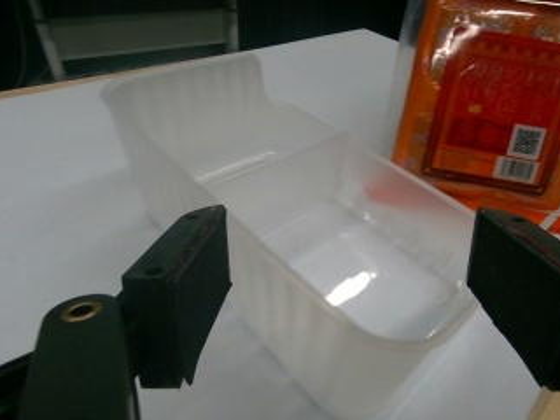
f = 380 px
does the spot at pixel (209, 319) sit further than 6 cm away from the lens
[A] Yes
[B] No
A
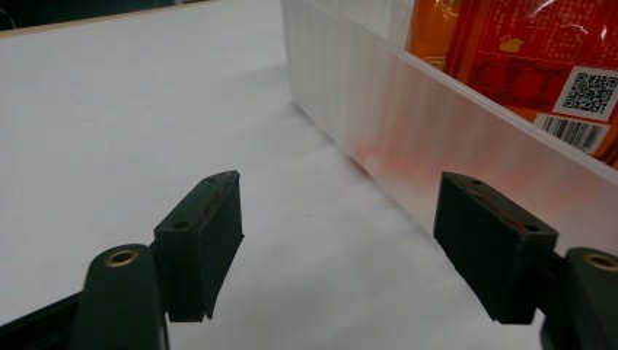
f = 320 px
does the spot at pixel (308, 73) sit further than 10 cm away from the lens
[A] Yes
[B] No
A
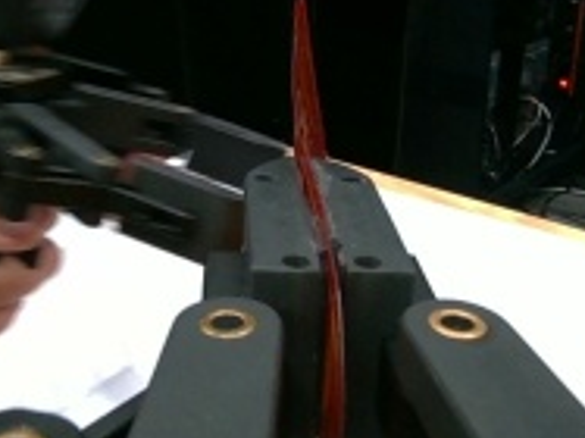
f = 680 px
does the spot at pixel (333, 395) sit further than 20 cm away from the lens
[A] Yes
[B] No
B
